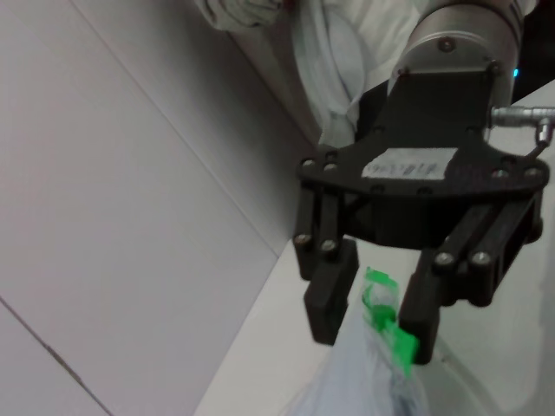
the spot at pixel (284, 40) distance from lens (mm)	886
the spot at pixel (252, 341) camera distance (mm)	613
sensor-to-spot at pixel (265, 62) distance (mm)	933
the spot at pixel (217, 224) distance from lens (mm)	719
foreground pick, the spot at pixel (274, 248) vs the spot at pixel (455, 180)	spot at pixel (455, 180)
